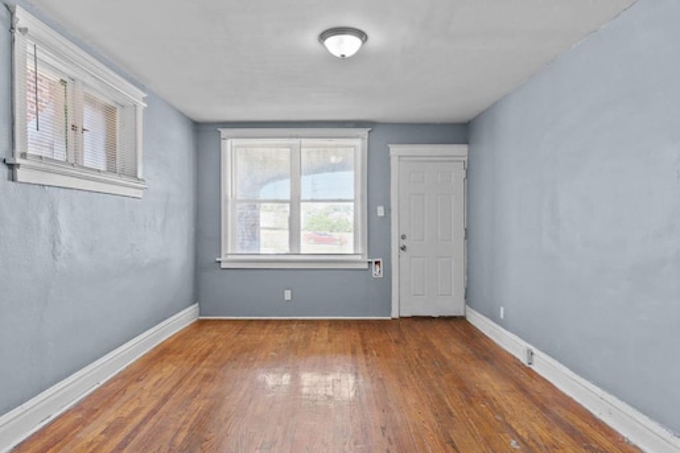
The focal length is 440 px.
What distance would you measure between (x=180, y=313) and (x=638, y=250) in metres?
4.33

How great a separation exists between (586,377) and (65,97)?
3982mm

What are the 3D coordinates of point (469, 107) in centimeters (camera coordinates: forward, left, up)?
(482, -142, 131)

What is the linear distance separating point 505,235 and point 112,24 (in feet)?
12.4

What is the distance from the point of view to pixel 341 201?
5.61 m

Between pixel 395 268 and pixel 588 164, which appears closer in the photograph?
pixel 588 164

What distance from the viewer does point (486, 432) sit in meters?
2.58

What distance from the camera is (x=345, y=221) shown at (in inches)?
222

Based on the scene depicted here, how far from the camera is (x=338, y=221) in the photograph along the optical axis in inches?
222

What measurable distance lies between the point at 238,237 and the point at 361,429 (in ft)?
11.5

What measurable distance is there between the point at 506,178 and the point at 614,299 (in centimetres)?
192

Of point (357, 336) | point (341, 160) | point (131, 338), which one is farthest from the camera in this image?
point (341, 160)

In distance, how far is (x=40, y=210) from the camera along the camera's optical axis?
2600 mm

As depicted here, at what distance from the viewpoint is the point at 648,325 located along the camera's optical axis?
2425 mm

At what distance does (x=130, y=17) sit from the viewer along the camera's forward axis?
2608 millimetres

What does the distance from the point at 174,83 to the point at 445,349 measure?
3547 millimetres

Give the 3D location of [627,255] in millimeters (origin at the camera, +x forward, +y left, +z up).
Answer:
(2594, -1675, -168)

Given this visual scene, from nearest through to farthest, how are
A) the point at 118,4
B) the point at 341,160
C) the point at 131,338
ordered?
the point at 118,4
the point at 131,338
the point at 341,160

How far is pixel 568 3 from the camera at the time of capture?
8.18 ft

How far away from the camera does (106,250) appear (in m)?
3.34

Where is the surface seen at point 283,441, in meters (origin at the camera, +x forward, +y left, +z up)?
(2.44, 0.32, -1.20)

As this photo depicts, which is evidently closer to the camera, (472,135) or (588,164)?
(588,164)

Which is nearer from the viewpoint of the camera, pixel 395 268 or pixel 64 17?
pixel 64 17
